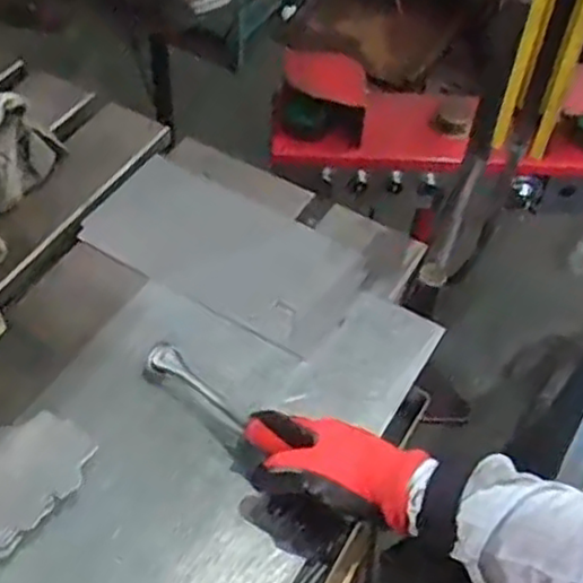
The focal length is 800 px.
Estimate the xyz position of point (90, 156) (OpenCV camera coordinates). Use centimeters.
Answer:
(-20.9, -14.0, 85.5)

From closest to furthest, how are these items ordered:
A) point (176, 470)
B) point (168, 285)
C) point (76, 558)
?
point (76, 558) → point (176, 470) → point (168, 285)

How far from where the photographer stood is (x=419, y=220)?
142.4 cm

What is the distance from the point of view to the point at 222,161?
0.851 metres

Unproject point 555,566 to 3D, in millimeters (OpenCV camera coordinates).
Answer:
(156, 162, 462)

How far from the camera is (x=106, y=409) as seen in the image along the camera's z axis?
0.680m

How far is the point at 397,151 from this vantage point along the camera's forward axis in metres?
1.249

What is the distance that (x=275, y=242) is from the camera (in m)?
0.798

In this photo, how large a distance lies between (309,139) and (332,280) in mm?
533

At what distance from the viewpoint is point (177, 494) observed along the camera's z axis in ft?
2.068

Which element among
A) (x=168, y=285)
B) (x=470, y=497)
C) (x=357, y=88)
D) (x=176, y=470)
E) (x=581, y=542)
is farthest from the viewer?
(x=357, y=88)

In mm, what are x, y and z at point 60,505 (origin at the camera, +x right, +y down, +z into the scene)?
(-173, 160, 600)

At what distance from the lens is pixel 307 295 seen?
0.768 metres

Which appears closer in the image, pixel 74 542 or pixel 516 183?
pixel 74 542

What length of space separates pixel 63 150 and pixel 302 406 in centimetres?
38.3

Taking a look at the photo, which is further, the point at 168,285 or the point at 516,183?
the point at 516,183

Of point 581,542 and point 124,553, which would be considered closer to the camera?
point 581,542

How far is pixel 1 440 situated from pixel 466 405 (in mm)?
1381

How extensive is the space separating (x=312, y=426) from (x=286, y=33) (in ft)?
8.033

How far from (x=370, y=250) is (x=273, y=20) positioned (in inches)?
87.82

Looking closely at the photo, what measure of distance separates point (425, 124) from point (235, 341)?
653 mm

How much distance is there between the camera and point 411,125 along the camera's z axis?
1233 millimetres

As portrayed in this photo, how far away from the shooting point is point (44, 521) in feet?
1.943
